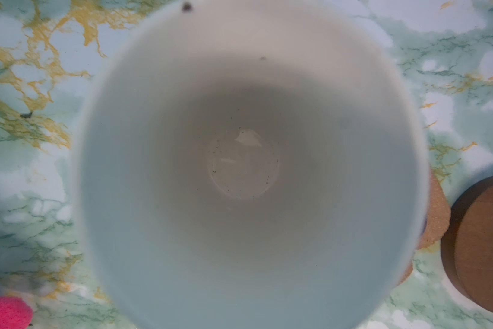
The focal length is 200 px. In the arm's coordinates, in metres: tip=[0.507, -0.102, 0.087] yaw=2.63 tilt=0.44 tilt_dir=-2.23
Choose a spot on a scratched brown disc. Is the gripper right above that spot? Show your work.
Scratched brown disc: pixel (466, 247)
Going straight down, the gripper lands at: (229, 231)
Gap right in the picture ≈ 0.195 m
Gap up in the picture ≈ -0.014 m
Picture right, in the arm's axes = (cos(yaw), sin(yaw)) = (cos(2.63), sin(2.63)) = (-0.872, 0.490)
Picture up, in the arm's axes = (-sin(yaw), cos(yaw)) = (-0.490, -0.872)
Move = gap right · picture right + gap up · picture up = 0.195 · (-0.872, 0.490) + (-0.014) · (-0.490, -0.872) = (-0.163, 0.108) m
Target = tip + move = (0.507, -0.102) + (-0.163, 0.108) = (0.344, 0.006) m
Distance to move = √((-0.163)² + 0.108²) = 0.196 m
Lined up (within 0.02 m)? 0.196 ≥ 0.02, so no
